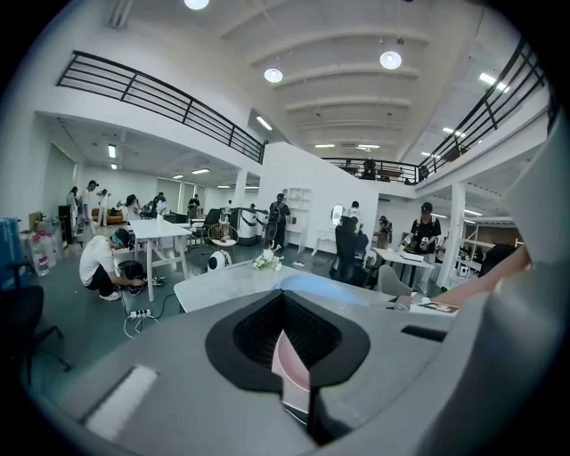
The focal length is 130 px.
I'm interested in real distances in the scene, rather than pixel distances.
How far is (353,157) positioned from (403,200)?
3.871 meters

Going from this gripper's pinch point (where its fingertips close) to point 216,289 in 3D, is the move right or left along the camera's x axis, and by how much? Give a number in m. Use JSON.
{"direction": "left", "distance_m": 0.292}

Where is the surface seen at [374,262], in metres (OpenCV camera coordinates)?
(2.257, 0.932, 2.830)

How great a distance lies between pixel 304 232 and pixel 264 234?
1182 mm

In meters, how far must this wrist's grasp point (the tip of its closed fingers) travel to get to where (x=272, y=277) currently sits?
0.664

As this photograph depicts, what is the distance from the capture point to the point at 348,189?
3479 millimetres

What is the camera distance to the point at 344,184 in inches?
138.70

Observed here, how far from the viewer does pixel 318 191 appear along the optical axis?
3.830m

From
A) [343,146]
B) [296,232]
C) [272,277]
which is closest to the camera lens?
[272,277]

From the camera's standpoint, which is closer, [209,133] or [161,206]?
[161,206]

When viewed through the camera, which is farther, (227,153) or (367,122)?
(367,122)

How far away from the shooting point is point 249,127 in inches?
217.01

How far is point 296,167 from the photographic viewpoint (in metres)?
4.087

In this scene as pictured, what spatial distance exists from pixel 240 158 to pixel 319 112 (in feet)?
14.367

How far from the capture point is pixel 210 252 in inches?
110.44

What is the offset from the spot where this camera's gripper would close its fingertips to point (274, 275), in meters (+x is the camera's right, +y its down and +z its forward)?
(-0.048, 0.247, 0.641)

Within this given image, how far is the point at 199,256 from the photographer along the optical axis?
2425mm

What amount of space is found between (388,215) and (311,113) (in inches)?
223.63

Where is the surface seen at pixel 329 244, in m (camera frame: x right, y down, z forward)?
(1.422, 0.602, 3.807)

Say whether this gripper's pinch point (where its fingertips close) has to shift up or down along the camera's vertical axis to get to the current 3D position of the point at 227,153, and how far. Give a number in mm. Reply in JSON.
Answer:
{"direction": "up", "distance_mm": 2024}

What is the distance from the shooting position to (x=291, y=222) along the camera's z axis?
423.9 cm

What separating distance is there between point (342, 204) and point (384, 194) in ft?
8.049

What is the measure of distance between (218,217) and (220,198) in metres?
5.380

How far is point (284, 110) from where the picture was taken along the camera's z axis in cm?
517.4

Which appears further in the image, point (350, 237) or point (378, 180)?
point (378, 180)

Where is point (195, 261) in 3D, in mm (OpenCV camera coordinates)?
(-1584, 689, 2186)

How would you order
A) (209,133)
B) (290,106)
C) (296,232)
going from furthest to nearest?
(290,106)
(296,232)
(209,133)
